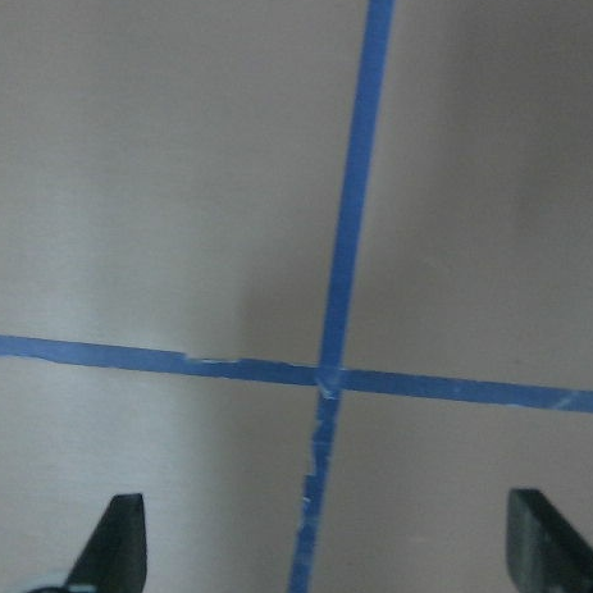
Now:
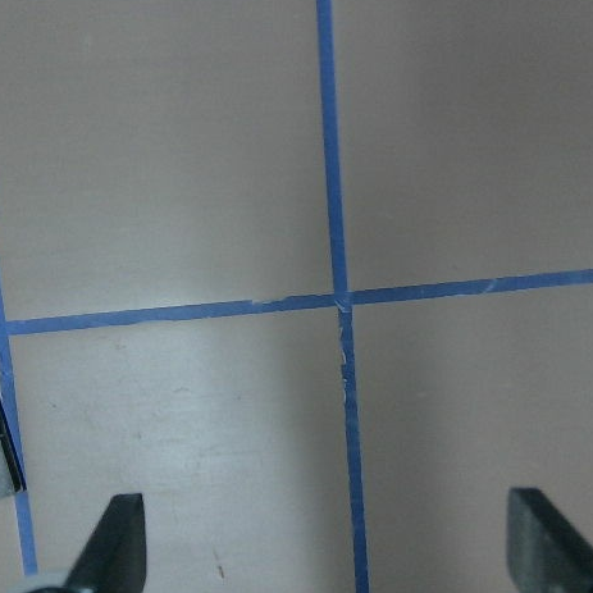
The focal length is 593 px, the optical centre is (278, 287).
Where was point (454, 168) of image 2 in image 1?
[554, 204]
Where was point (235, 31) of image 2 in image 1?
out of view
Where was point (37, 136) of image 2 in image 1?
out of view
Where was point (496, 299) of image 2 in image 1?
[569, 421]
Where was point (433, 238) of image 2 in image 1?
[493, 311]
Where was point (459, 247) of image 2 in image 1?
[531, 333]
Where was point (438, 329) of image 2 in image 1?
[468, 450]
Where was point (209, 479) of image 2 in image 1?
out of view
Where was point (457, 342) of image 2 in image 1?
[493, 474]
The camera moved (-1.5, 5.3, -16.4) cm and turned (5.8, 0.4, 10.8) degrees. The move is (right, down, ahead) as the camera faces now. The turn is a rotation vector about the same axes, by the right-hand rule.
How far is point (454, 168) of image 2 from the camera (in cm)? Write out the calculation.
Same point in image 1: (554, 204)
Lens distortion: small
Without the rotation = (554, 204) rotated by (-5.8, -0.4, -10.8) degrees = (531, 216)
Shift in x = 531 − 454 = 77 px
Pixels from centre = 531 − 278 = 253 px
Depth = (focal length × move right − pixels from centre × move ahead) / shift = (593 × (-1.5) − 253 × (-16.4)) / 77 = (-889.5 − (-4149.2)) / 77 = 3259.7 / 77 = 42.3 cm
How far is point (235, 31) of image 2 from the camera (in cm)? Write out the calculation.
Same point in image 1: out of view, so can't triangulate
Depth by eye ≈ 40.5 cm
